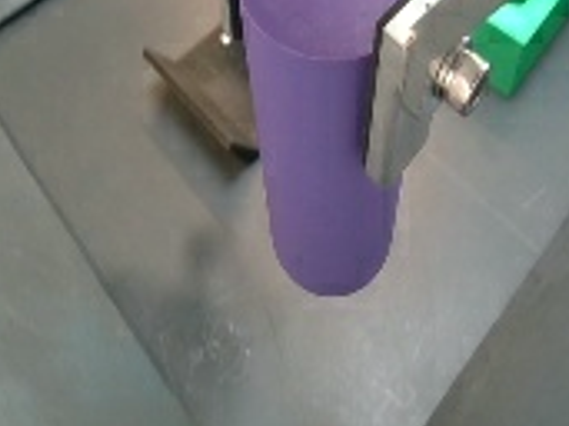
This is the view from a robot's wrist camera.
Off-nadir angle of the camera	34°
